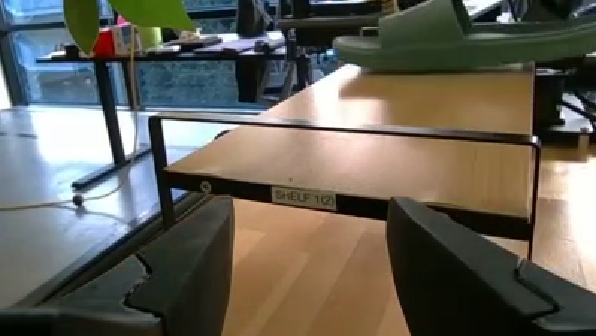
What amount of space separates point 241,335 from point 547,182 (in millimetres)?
413

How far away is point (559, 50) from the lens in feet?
1.51

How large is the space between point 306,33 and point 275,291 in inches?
38.49

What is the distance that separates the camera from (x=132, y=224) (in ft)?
8.13

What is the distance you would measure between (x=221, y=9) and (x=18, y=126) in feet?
7.29

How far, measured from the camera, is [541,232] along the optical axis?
0.49m

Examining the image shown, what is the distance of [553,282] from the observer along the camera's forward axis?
0.07 m

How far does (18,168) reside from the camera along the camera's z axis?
3350 mm

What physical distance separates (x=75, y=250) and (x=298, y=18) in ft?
5.39

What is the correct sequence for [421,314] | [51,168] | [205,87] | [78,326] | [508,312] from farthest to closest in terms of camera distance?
[205,87] → [51,168] → [421,314] → [508,312] → [78,326]

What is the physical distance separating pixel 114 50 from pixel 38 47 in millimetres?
2799

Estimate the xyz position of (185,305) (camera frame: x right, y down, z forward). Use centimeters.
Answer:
(-1.5, 1.8, 6.4)

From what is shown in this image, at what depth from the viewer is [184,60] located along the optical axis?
2.48 m

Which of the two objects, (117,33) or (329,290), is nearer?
(329,290)

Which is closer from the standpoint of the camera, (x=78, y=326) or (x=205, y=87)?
(x=78, y=326)

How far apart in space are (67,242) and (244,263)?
218.2cm

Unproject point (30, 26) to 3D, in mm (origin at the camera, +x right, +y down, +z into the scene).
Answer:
(-2730, -1445, 4684)

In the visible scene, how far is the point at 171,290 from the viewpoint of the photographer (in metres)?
0.06

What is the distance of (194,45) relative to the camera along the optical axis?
8.859 ft

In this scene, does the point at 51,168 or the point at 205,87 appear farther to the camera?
the point at 205,87

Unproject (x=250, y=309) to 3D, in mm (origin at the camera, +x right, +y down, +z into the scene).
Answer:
(-40, 115, 400)

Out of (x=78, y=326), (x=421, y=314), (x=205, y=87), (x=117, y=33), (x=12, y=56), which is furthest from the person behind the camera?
(x=12, y=56)

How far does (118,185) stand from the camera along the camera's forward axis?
298.0 cm
